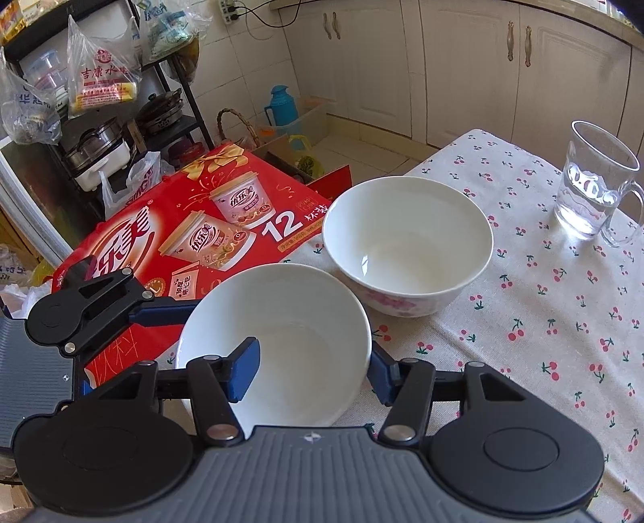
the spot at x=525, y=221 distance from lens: 9.2 inches.
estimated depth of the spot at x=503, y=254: 8.5 inches.
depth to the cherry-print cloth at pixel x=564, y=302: 7.0 inches.
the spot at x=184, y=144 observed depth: 46.8 inches.
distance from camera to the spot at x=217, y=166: 17.6 inches.
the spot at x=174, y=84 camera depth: 42.7 inches.
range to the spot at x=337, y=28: 39.7 inches.
